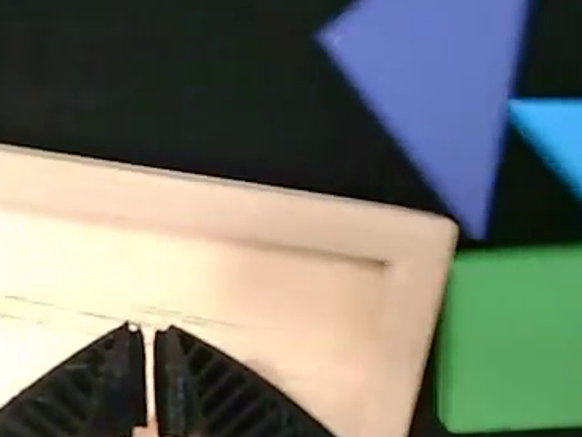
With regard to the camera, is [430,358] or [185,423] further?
[430,358]

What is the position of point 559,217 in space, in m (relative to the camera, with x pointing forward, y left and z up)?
(0.151, -0.053, 0.000)

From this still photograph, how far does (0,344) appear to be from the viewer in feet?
0.480

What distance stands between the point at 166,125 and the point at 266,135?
0.020 meters

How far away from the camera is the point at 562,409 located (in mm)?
154

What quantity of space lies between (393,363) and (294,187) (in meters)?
0.040

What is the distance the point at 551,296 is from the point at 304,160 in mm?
55

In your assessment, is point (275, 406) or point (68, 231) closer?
point (275, 406)

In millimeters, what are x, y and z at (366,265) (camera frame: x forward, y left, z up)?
(147, -15, -9)

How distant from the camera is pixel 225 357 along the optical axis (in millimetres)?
122

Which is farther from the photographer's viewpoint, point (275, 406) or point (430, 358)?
point (430, 358)

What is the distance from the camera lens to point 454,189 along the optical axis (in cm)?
14.8

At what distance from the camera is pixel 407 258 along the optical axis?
143 millimetres

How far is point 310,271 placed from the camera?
0.481 feet

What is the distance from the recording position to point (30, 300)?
5.71 inches

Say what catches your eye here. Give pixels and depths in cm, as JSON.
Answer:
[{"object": "wooden tray", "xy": [128, 189], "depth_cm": 13.7}]

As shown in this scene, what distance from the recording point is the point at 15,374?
14.8cm

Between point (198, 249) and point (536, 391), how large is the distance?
0.075 meters
